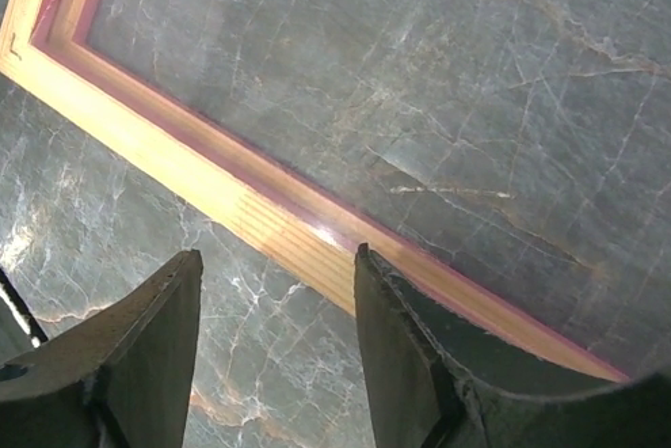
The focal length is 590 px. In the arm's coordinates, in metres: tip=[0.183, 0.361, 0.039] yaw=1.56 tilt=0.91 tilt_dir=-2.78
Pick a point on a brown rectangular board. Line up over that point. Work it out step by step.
Brown rectangular board: at (297, 224)
Going straight down, the gripper lands at: (312, 249)
Offset right in the image ≈ -0.004 m
Offset up in the image ≈ 0.007 m
Image right, in the arm's axes = (cos(yaw), sin(yaw)) = (cos(1.56), sin(1.56)) = (0.011, 1.000)
Image up, in the arm's axes = (-sin(yaw), cos(yaw)) = (-1.000, 0.011)
Move = offset right · image right + offset up · image up = -0.004 · (0.011, 1.000) + 0.007 · (-1.000, 0.011) = (-0.007, -0.004) m
Target = tip + move = (0.183, 0.361) + (-0.007, -0.004) = (0.176, 0.357) m
Distance to move = √((-0.007)² + (-0.004)²) = 0.008 m
Lined up to begin with (within 0.02 m)? 0.008 < 0.02, so yes
